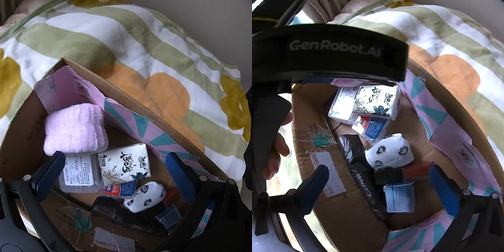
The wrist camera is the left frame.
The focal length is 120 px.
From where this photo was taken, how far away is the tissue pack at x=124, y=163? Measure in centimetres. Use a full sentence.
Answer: Along the camera's viewing axis, the tissue pack at x=124, y=163 is 14.3 centimetres out.
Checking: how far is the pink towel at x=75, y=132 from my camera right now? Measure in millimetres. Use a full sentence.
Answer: From where the picture was taken, the pink towel at x=75, y=132 is about 110 millimetres away.
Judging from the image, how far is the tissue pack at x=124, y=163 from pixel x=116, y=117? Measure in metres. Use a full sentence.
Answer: From the tissue pack at x=124, y=163 to pixel x=116, y=117 it is 0.057 metres.
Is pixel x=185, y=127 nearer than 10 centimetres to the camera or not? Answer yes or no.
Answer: no
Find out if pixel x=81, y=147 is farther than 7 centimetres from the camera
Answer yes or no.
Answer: yes
